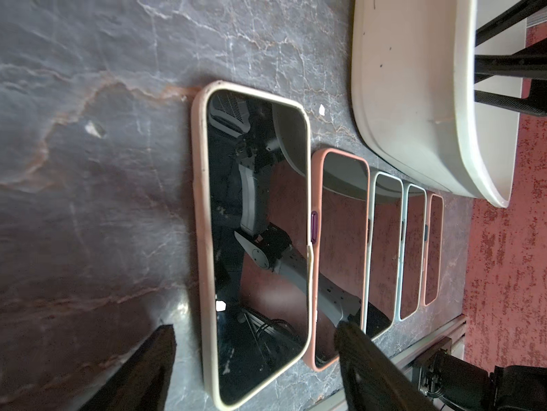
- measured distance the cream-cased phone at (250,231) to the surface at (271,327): 0.057 meters
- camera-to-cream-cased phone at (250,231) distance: 0.122 meters
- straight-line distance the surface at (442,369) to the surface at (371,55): 0.441 meters
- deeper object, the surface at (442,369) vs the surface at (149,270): the surface at (442,369)
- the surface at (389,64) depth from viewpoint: 0.154 meters
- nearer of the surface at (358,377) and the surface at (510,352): the surface at (358,377)
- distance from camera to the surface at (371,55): 0.165 meters
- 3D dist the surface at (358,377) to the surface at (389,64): 0.165 meters
